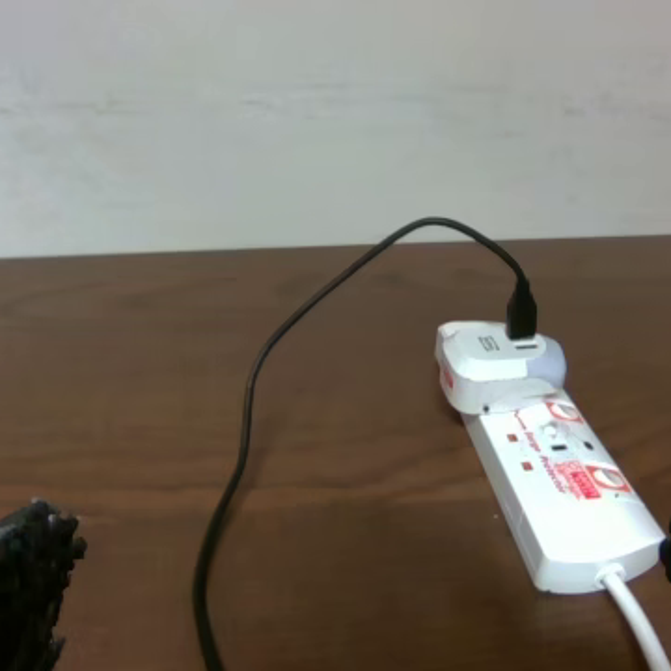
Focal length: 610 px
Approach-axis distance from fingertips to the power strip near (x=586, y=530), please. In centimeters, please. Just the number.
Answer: 14.4
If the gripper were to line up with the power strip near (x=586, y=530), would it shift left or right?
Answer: right
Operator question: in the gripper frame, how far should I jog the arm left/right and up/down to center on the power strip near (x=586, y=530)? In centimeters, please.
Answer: 10.8 right; 12.7 down
